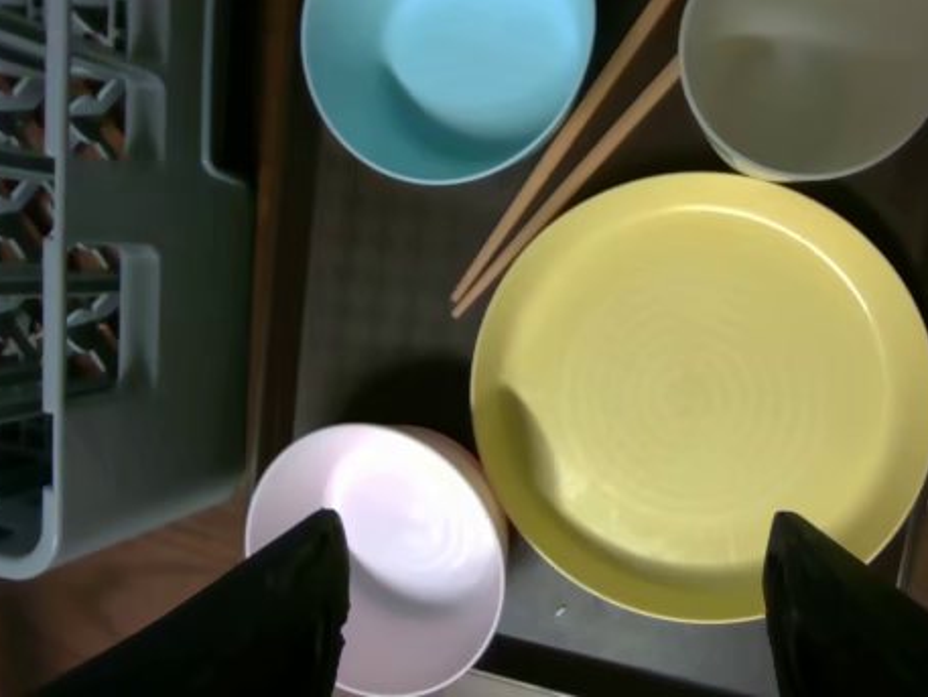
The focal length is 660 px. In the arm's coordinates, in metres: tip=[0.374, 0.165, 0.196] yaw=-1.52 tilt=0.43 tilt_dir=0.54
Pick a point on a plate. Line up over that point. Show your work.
Plate: pixel (705, 374)
Spot straight below the gripper: (648, 386)
Offset right in the picture ≈ 0.024 m
Offset up in the picture ≈ 0.006 m
Picture right, in the arm's axes = (cos(yaw), sin(yaw)) = (cos(-1.52), sin(-1.52)) = (0.051, -0.999)
Picture up, in the arm's axes = (-sin(yaw), cos(yaw)) = (0.999, 0.051)
Move = offset right × picture right + offset up × picture up = 0.024 × (0.051, -0.999) + 0.006 × (0.999, 0.051) = (0.007, -0.024) m
New position = tip + move = (0.374, 0.165) + (0.007, -0.024) = (0.381, 0.141) m
Length of the move = √(0.007² + (-0.024)²) = 0.025 m
Lined up to begin with (within 0.02 m)? 0.025 ≥ 0.02, so no
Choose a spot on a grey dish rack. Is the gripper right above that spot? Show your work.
Grey dish rack: pixel (78, 216)
Spot straight below the gripper: (648, 386)
Offset right in the picture ≈ -0.203 m
Offset up in the picture ≈ 0.068 m
Picture right, in the arm's axes = (cos(yaw), sin(yaw)) = (cos(-1.52), sin(-1.52)) = (0.051, -0.999)
Picture up, in the arm's axes = (-sin(yaw), cos(yaw)) = (0.999, 0.051)
Move = offset right × picture right + offset up × picture up = -0.203 × (0.051, -0.999) + 0.068 × (0.999, 0.051) = (0.058, 0.206) m
New position = tip + move = (0.374, 0.165) + (0.058, 0.206) = (0.432, 0.371) m
Length of the move = √(0.058² + 0.206²) = 0.214 m
Lined up (within 0.02 m)? 0.214 ≥ 0.02, so no
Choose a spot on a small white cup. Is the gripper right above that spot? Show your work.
Small white cup: pixel (764, 45)
Spot straight below the gripper: (648, 386)
Offset right in the picture ≈ 0.046 m
Offset up in the picture ≈ 0.140 m
Picture right, in the arm's axes = (cos(yaw), sin(yaw)) = (cos(-1.52), sin(-1.52)) = (0.051, -0.999)
Picture up, in the arm's axes = (-sin(yaw), cos(yaw)) = (0.999, 0.051)
Move = offset right × picture right + offset up × picture up = 0.046 × (0.051, -0.999) + 0.140 × (0.999, 0.051) = (0.142, -0.039) m
New position = tip + move = (0.374, 0.165) + (0.142, -0.039) = (0.516, 0.126) m
Length of the move = √(0.142² + (-0.039)²) = 0.147 m
Lined up (within 0.02 m)? 0.147 ≥ 0.02, so no
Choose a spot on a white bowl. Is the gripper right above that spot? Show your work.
White bowl: pixel (399, 480)
Spot straight below the gripper: (648, 386)
Offset right in the picture ≈ -0.119 m
Offset up in the picture ≈ -0.049 m
Picture right, in the arm's axes = (cos(yaw), sin(yaw)) = (cos(-1.52), sin(-1.52)) = (0.051, -0.999)
Picture up, in the arm's axes = (-sin(yaw), cos(yaw)) = (0.999, 0.051)
Move = offset right × picture right + offset up × picture up = -0.119 × (0.051, -0.999) + (-0.049) × (0.999, 0.051) = (-0.055, 0.116) m
New position = tip + move = (0.374, 0.165) + (-0.055, 0.116) = (0.319, 0.281) m
Length of the move = √((-0.055)² + 0.116²) = 0.128 m
Lined up (within 0.02 m)? 0.128 ≥ 0.02, so no
